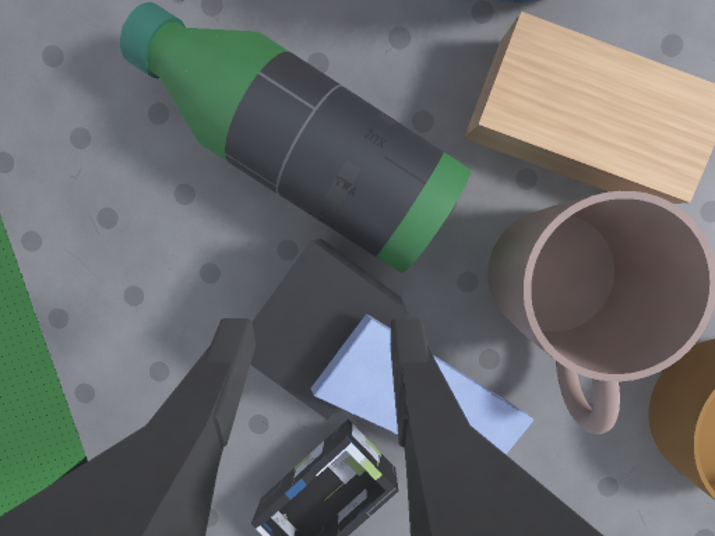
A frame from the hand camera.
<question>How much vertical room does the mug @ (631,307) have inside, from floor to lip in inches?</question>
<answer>2.5</answer>
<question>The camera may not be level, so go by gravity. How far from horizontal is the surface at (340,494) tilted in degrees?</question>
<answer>0</answer>
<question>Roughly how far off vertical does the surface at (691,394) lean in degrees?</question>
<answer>1</answer>
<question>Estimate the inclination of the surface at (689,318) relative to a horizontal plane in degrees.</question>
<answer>89</answer>
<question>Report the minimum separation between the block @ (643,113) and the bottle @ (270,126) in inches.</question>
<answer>0.8</answer>
